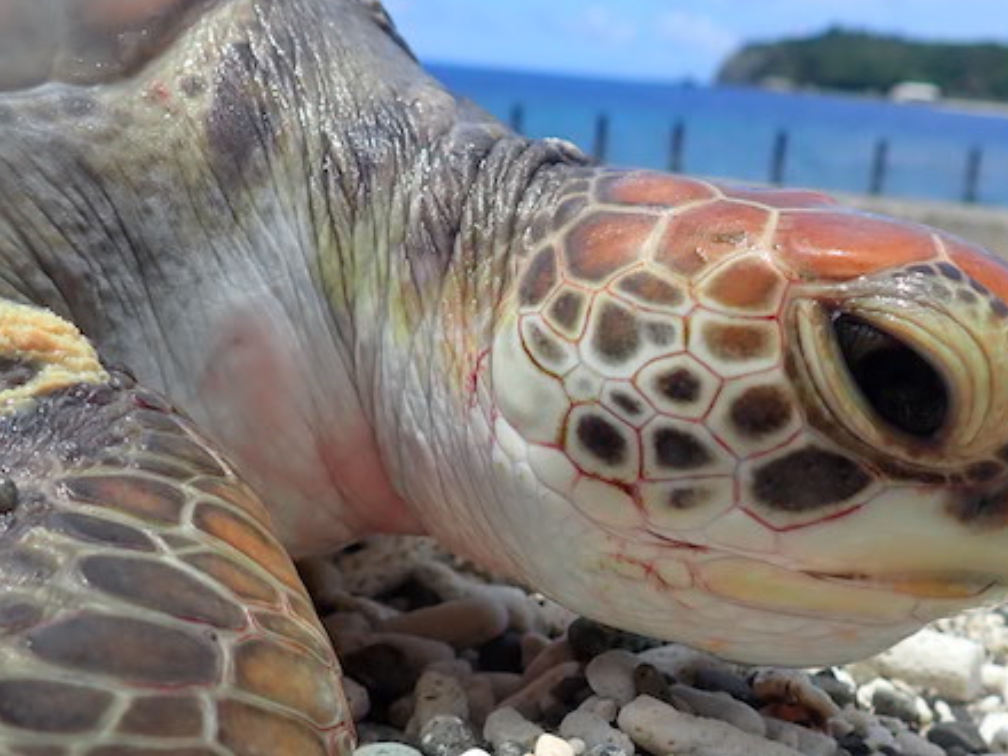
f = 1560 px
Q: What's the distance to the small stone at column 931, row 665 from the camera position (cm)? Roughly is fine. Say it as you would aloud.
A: Thirty-four centimetres
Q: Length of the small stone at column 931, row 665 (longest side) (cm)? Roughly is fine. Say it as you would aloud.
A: Three centimetres
